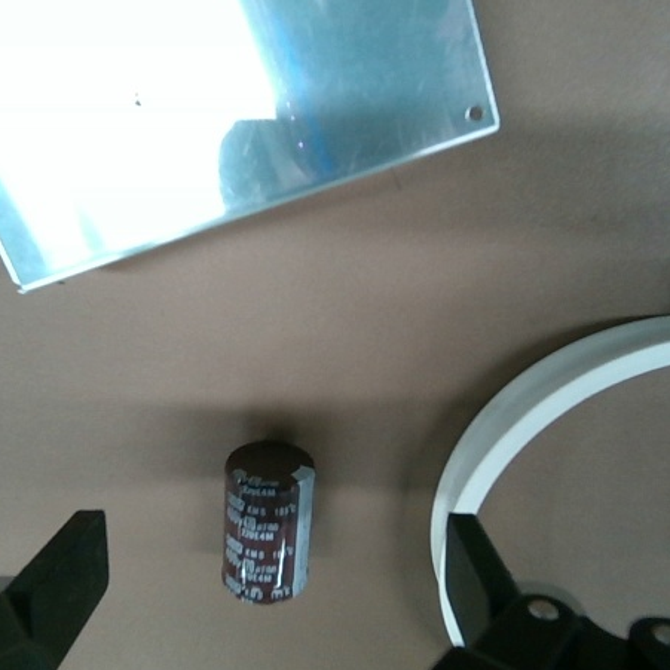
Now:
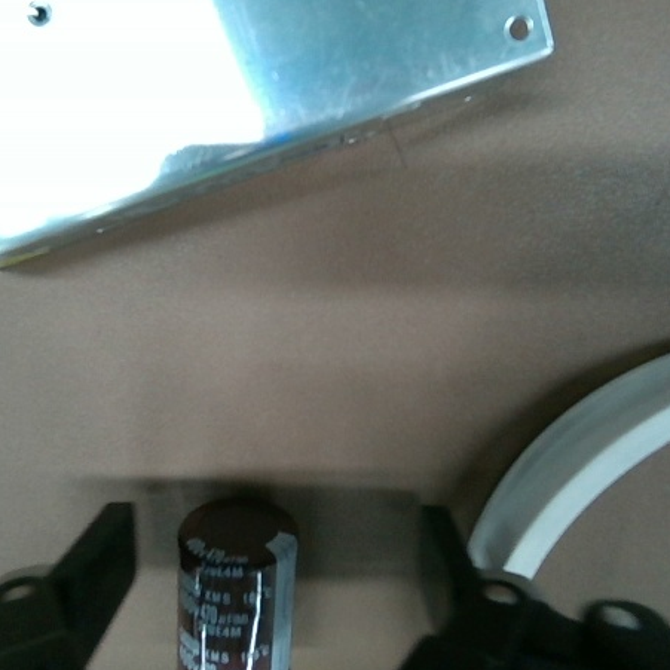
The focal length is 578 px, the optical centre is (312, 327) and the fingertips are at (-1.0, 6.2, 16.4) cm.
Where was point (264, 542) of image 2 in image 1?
[290, 472]
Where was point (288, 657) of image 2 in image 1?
[307, 554]
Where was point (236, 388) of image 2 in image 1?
[268, 356]
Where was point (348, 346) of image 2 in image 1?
[354, 326]
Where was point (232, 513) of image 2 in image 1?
[266, 451]
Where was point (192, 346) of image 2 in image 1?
[234, 324]
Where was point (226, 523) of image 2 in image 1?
[262, 458]
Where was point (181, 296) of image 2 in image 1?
[226, 286]
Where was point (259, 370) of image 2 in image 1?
[285, 343]
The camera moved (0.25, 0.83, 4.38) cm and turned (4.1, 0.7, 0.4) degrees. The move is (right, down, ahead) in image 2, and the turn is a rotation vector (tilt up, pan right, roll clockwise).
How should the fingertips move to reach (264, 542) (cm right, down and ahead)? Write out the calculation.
Match in image 1: (290, 472)
Lens distortion: small
Corrected for the turn = (290, 472) rotated by (-4.1, -0.7, -0.4) degrees = (284, 517)
Disparity in y = 517 − 542 = -25 px
Pixels from centre = 517 − 327 = 190 px
Depth = (focal length × move down − pixels from centre × move ahead) ÷ disparity = (578 × 0.83 − 190 × 4.38) ÷ (-25) = (479.74 − 832.2) ÷ (-25) = -352.46 ÷ (-25) = 14.1 cm
Right of the camera = (x − centre x) × depth ÷ focal length = (264 − 312) × 14.1 ÷ 578 = -1.2 cm
Down from the camera = (y − centre y) × depth ÷ focal length = (542 − 327) × 14.1 ÷ 578 = 5.2 cm
From the fingertips = (right, down, depth) − fingertips = (-1.2, 5.2, 14.1) − (-1.0, 6.2, 16.4) = (-0.2, -1.0, -2.3) cm
Between the fingers? maybe
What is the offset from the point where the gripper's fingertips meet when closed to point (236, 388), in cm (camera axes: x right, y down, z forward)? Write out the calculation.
Match in image 1: (268, 356)
Lens distortion: small
Corrected for the turn = (268, 356) rotated by (-4.1, -0.7, -0.4) degrees = (261, 398)
Disparity in x = 261 − 236 = 25 px
Pixels from centre = 261 − 312 = -51 px
Depth = (focal length × move right − pixels from centre × move ahead) ÷ disparity = (578 × 0.25 − (-51) × 4.38) ÷ 25 = (144.5 − (-223.38)) ÷ 25 = 367.88 ÷ 25 = 14.7 cm
Right of the camera = (x − centre x) × depth ÷ focal length = (236 − 312) × 14.7 ÷ 578 = -1.9 cm
Down from the camera = (y − centre y) × depth ÷ focal length = (388 − 327) × 14.7 ÷ 578 = 1.6 cm
From the fingertips = (right, down, depth) − fingertips = (-1.9, 1.6, 14.7) − (-1.0, 6.2, 16.4) = (-0.9, -4.6, -1.7) cm
Between the fingers? no
